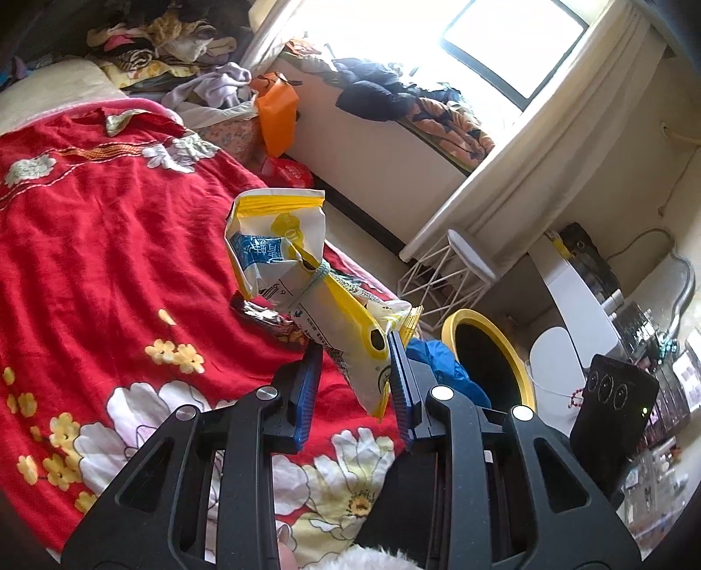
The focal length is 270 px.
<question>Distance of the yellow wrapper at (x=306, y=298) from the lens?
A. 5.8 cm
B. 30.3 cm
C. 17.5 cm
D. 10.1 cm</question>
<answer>D</answer>
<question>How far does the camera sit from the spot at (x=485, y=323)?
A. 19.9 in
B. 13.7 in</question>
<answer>A</answer>
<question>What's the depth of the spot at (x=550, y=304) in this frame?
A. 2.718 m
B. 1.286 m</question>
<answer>B</answer>
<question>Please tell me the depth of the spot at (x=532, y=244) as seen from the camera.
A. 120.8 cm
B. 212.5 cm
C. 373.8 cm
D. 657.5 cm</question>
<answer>A</answer>
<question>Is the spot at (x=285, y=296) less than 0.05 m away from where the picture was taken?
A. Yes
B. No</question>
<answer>B</answer>
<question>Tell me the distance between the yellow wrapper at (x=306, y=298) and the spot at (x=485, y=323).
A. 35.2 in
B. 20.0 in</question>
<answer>B</answer>
